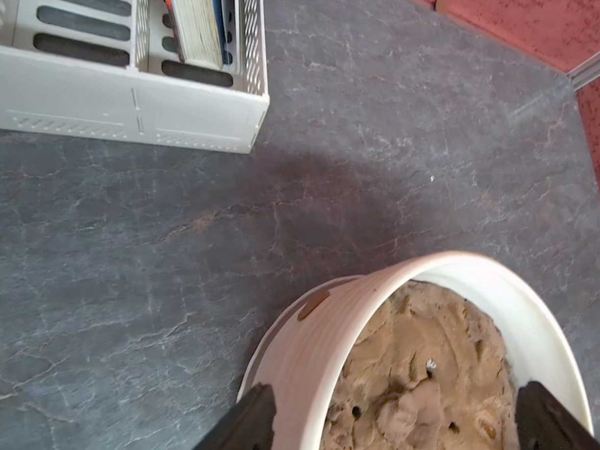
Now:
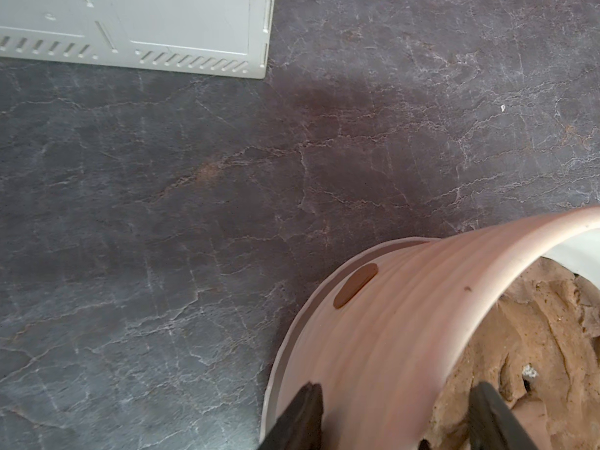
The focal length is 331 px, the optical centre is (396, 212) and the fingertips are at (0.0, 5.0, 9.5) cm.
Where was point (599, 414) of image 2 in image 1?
[478, 393]
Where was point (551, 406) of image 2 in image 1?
[444, 386]
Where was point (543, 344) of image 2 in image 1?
[441, 345]
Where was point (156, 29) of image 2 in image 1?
[178, 123]
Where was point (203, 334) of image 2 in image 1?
[189, 349]
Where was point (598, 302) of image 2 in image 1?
[477, 317]
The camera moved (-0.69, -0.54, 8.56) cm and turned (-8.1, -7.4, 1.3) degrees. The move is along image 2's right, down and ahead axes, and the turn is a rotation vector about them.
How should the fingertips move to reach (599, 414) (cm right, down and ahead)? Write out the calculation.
Same point in image 1: (478, 393)
Lens distortion: small
Without the rotation = (478, 393) rotated by (8.1, 7.4, -1.3) degrees = (522, 340)
Shift in x = 522 - 599 = -77 px
Pixels from centre = 522 - 396 = 126 px
Depth = (focal length * move right - pixels from centre * move ahead) / shift = (331 * (-0.69) - 126 * 8.56) / (-77) = (-228.39 - 1078.56) / (-77) = -1306.95 / (-77) = 17.0 cm
Right of the camera ≈ 10.5 cm
Down from the camera ≈ 9.7 cm
Offset = (right, down, depth) - fingertips = (10.5, 9.7, 17.0) - (0.0, 5.0, 9.5) = (10.5, 4.7, 7.5) cm
Between the fingers? no
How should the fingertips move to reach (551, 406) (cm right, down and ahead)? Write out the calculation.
Same point in image 1: (444, 386)
Lens distortion: small
Without the rotation = (444, 386) rotated by (8.1, 7.4, -1.3) degrees = (488, 332)
Shift in y = 332 - 406 = -74 px
Pixels from centre = 332 - 212 = 120 px
Depth = (focal length * move down - pixels from centre * move ahead) / shift = (331 * (-0.54) - 120 * 8.56) / (-74) = (-178.74 - 1027.2) / (-74) = -1205.94 / (-74) = 16.3 cm
Right of the camera ≈ 7.7 cm
Down from the camera ≈ 8.9 cm
Offset = (right, down, depth) - fingertips = (7.7, 8.9, 16.3) - (0.0, 5.0, 9.5) = (7.7, 3.9, 6.8) cm
Between the fingers? no
